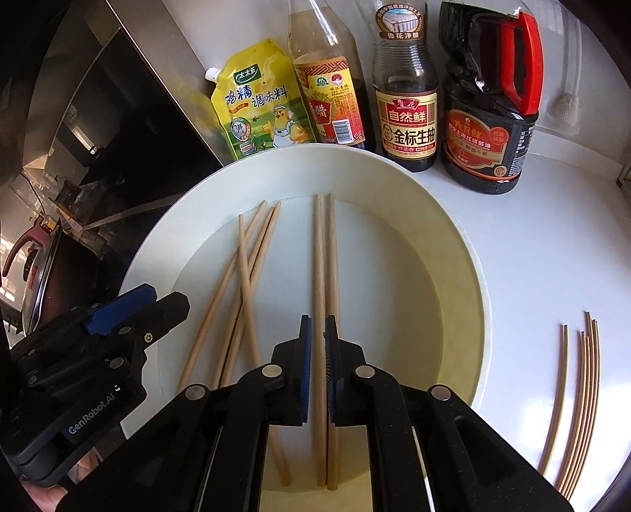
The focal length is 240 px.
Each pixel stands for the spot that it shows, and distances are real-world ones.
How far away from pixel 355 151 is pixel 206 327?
7.44 inches

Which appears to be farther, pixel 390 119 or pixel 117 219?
pixel 117 219

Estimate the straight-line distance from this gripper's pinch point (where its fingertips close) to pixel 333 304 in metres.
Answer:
0.045

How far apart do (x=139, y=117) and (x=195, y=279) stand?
23.7 centimetres

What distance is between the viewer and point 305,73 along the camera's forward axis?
0.556 feet

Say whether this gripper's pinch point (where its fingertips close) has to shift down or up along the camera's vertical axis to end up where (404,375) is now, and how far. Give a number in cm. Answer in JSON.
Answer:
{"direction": "down", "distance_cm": 3.3}

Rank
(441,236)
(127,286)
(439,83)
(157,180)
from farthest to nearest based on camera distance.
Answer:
1. (157,180)
2. (127,286)
3. (439,83)
4. (441,236)

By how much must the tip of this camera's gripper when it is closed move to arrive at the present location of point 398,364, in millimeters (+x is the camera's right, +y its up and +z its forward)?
(52, -26, 15)

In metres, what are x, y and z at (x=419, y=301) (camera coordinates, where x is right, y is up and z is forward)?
(0.072, -0.023, 0.158)

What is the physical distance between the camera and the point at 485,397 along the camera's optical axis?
13.0 cm

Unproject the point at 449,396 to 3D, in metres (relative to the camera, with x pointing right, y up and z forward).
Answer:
(0.042, -0.041, 0.062)

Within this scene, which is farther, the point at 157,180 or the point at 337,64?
the point at 157,180

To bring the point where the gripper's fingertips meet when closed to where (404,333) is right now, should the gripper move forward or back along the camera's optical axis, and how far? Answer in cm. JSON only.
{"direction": "forward", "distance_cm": 2.2}

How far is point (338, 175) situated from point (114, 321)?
7.95 inches

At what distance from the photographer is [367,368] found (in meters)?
0.079

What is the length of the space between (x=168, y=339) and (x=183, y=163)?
0.243 m

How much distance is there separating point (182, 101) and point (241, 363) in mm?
293

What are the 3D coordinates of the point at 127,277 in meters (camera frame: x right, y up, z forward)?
(-0.185, -0.008, 0.185)

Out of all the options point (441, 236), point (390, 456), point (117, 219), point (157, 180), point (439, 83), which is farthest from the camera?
point (117, 219)

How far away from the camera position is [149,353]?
0.192 m

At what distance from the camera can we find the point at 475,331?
95 mm

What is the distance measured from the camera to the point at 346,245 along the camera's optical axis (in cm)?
19.5

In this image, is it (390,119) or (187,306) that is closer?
(187,306)

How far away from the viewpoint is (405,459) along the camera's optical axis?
0.135 feet

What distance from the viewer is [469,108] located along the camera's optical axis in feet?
0.461

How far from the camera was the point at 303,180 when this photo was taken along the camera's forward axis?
214mm

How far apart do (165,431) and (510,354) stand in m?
0.216
